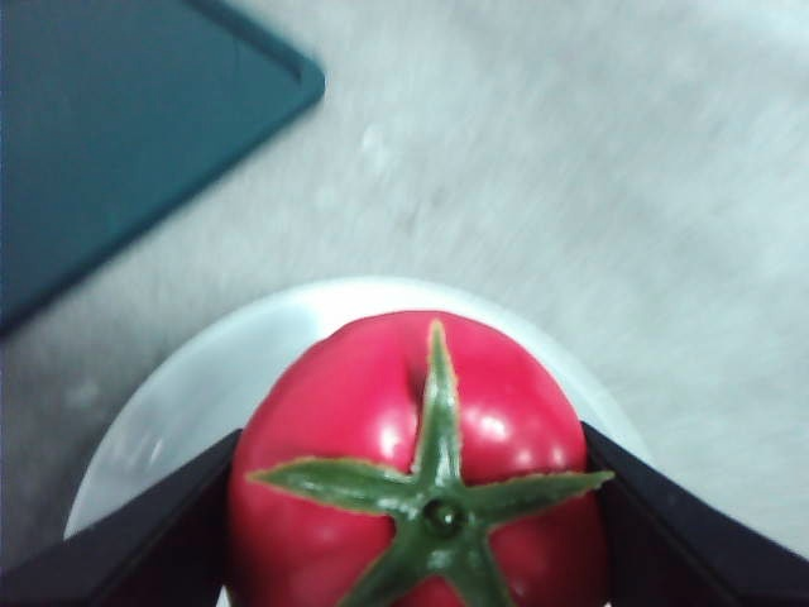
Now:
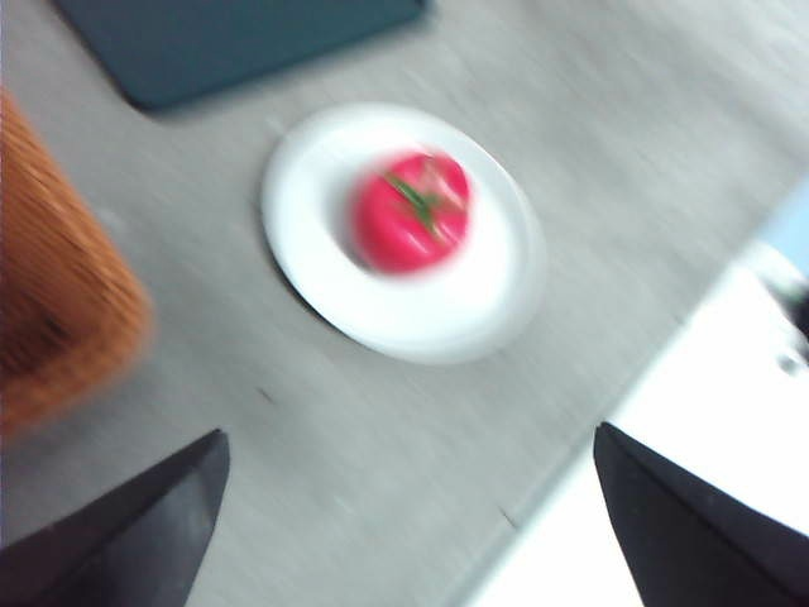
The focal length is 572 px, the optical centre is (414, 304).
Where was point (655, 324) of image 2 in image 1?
out of view
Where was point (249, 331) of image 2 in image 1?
out of view
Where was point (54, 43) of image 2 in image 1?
out of view
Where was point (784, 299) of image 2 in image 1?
out of view
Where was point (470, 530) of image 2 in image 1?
out of view
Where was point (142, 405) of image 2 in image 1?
out of view
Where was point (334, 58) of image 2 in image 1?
[172, 217]
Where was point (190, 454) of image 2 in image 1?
on the gripper
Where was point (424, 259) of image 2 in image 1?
out of view
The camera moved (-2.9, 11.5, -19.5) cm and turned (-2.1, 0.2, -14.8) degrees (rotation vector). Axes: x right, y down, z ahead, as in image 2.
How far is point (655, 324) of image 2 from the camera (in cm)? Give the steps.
In image 1: out of view, so can't triangulate
Depth by eye ≈ 44.4 cm
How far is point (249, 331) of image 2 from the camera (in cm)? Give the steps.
In image 1: out of view, so can't triangulate
Depth by eye ≈ 33.0 cm
